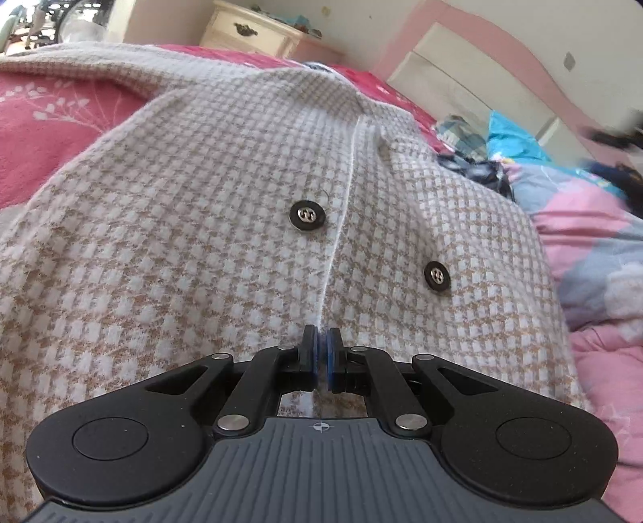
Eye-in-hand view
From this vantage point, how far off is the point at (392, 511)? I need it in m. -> ~0.036m
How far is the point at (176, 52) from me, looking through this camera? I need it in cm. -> ~30.0cm
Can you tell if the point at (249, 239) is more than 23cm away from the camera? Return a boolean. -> false
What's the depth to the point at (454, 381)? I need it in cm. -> ~8.3cm
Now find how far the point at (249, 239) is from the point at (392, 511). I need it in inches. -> ~6.5in
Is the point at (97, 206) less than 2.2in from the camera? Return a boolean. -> false
